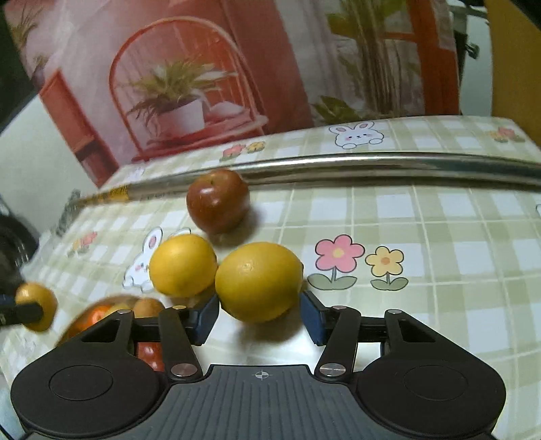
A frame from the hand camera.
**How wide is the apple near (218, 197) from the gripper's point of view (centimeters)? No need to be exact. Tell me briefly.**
For the apple near (218, 197), the width is 6 cm.

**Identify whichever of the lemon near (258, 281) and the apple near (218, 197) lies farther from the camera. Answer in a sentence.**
In terms of distance to the camera, between the lemon near (258, 281) and the apple near (218, 197) the larger belongs to the apple.

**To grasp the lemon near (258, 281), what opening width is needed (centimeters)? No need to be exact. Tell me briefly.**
The true width of the lemon near (258, 281) is 5 cm.

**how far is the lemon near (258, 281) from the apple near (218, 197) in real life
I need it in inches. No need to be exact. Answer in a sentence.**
Going straight from the apple near (218, 197) to the lemon near (258, 281) covers 5 in.

